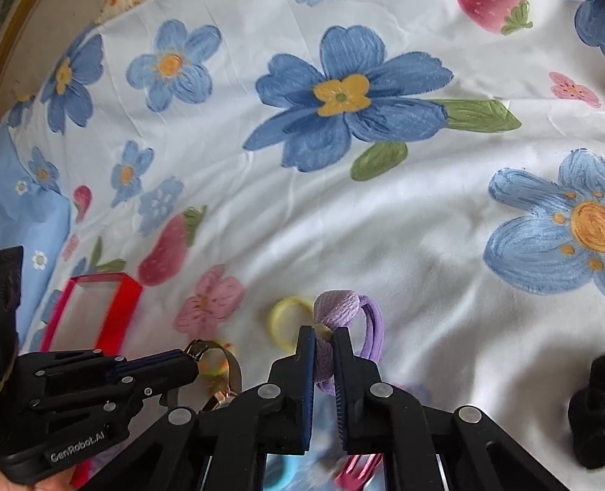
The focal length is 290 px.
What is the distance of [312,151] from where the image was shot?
0.305 meters

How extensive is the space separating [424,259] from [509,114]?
20.7 centimetres

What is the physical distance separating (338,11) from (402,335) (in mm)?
427

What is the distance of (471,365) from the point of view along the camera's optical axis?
11.2cm

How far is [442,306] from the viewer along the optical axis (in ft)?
0.454

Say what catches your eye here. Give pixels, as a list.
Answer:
- purple bow hair tie (343,309)

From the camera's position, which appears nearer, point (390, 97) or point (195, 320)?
point (195, 320)

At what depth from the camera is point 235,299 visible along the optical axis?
0.220 meters

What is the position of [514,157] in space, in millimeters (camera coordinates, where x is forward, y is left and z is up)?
(182, -171, 75)

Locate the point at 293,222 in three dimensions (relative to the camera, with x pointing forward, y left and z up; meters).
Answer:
(0.236, 0.007, 0.018)

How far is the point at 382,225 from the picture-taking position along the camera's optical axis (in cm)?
19.6

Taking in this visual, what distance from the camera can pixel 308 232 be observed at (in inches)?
8.76

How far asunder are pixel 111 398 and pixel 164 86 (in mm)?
473

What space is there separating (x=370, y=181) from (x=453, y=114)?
0.133m

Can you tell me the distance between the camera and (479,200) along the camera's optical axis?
17.4 centimetres

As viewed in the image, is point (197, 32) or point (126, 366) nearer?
point (126, 366)

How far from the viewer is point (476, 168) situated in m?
0.192

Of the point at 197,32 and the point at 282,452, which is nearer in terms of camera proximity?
the point at 282,452
